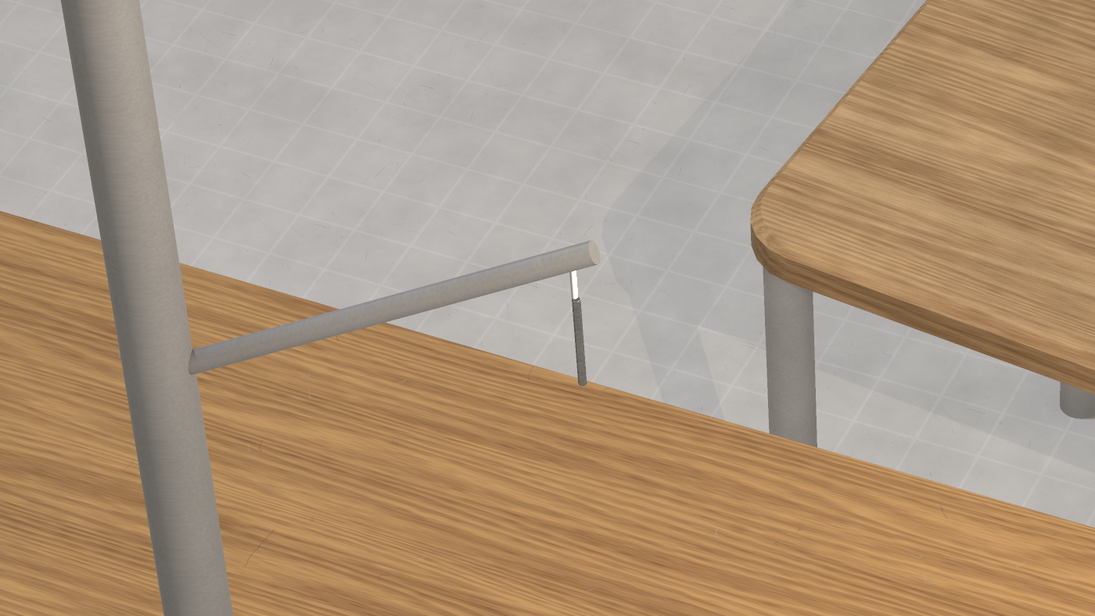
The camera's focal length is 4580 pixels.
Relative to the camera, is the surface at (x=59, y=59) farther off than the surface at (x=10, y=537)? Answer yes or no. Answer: yes
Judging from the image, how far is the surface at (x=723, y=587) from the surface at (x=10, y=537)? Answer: Just about 0.31 m.
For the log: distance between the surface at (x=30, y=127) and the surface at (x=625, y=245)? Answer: Somewhere around 0.47 m.
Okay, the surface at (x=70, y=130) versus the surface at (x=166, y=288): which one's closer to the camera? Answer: The surface at (x=166, y=288) is closest.
